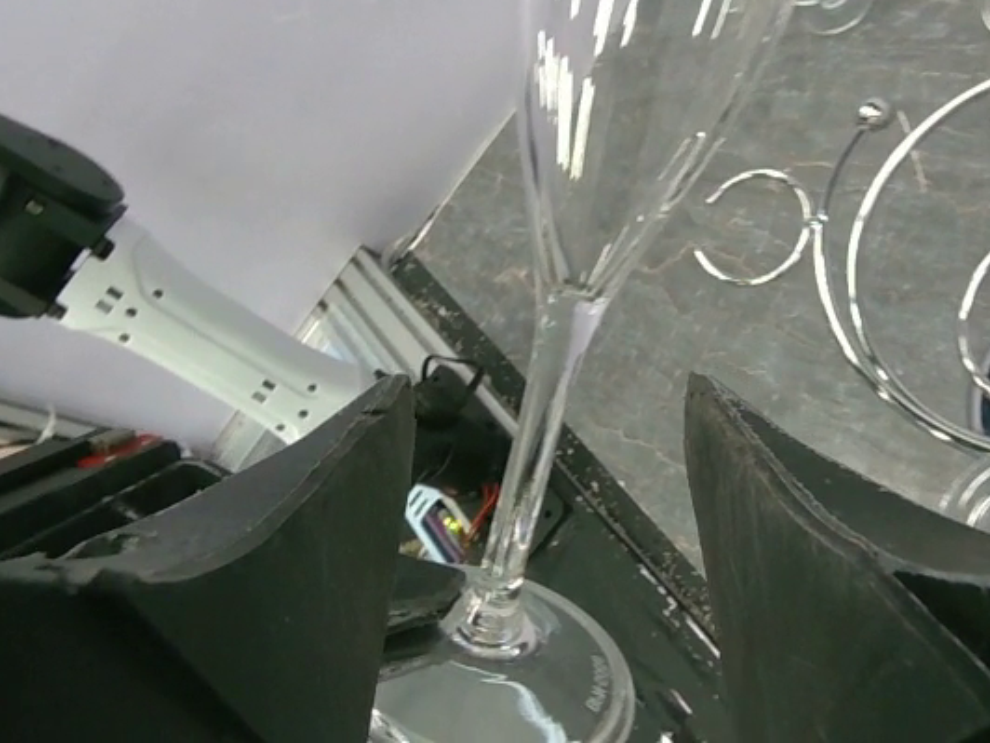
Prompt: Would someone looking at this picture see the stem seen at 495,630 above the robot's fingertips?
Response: No.

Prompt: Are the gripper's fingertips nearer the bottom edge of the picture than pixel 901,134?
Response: Yes.

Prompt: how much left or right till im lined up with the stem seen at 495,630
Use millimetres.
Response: Just about 11 millimetres to the left.

